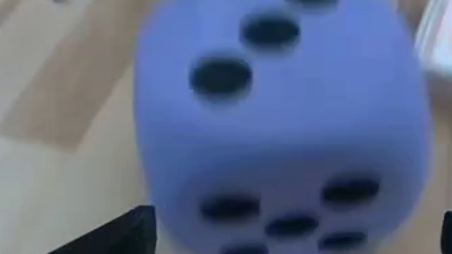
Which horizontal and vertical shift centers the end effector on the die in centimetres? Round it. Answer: left by 1 centimeter and up by 3 centimeters
